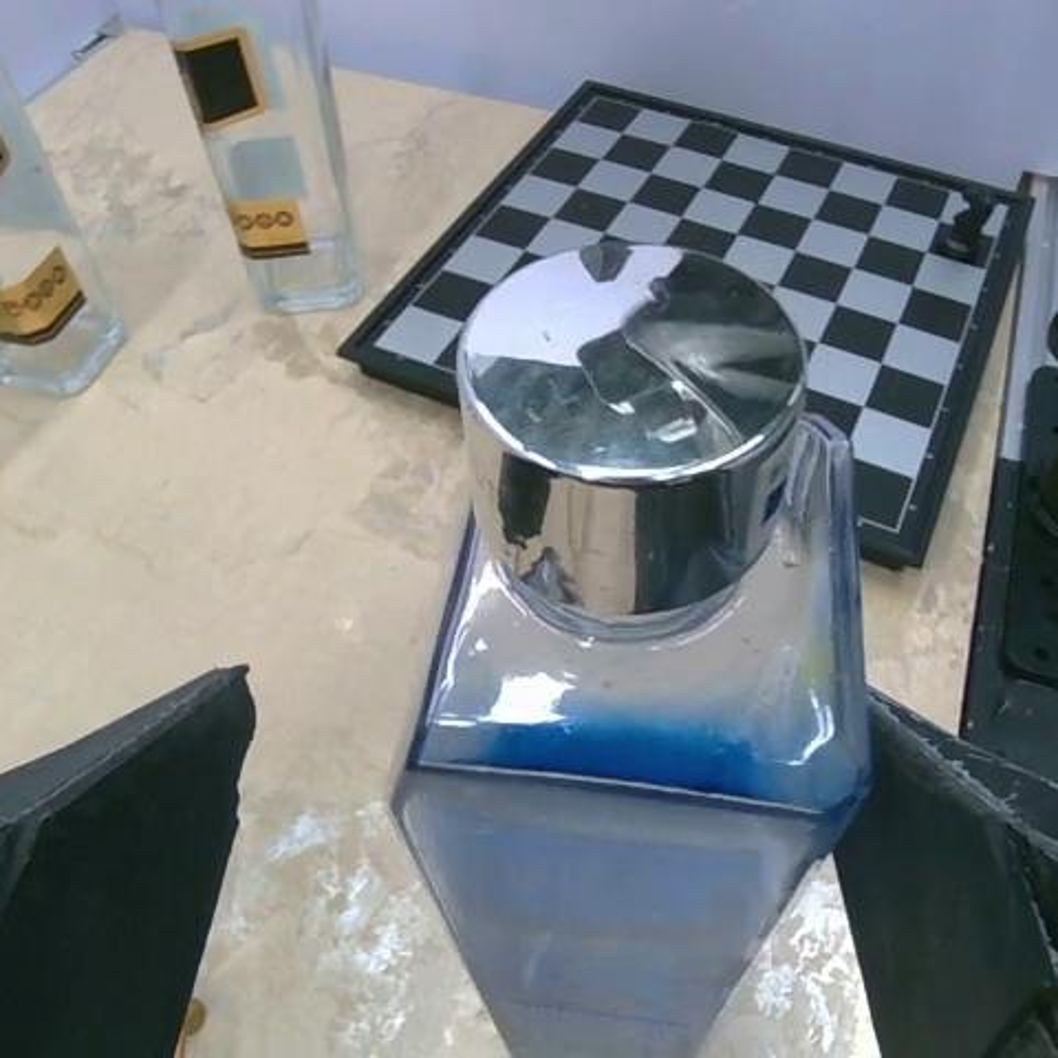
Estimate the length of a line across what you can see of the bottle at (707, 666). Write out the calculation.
True size ≈ 4.6 cm
Edges: (442, 628), (865, 690)
Size in the image = √((865 - 442)² + (690 - 628)²) = 428 px
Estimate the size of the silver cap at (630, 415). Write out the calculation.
True size ≈ 3.9 cm
Edges: (630, 245), (630, 616)
Size in the image = 616 - 245 = 371 px
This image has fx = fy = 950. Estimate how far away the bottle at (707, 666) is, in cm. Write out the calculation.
Distance = focal length · true size / size in the image = 950 · 4.6 / 428 = 10.2 cm
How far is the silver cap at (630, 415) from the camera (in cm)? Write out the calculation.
Distance = focal length · true size / size in the image = 950 · 3.9 / 371 = 10.0 cm
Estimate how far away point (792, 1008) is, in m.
0.336
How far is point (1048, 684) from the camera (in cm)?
40.7
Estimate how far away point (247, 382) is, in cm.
52.0
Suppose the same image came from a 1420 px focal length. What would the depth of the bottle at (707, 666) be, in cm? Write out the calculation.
Distance = focal length · true size / size in the image = 1420 · 4.6 / 428 = 15.3 cm
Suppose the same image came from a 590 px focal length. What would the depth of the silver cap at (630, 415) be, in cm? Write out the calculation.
Distance = focal length · true size / size in the image = 590 · 3.9 / 371 = 6.2 cm
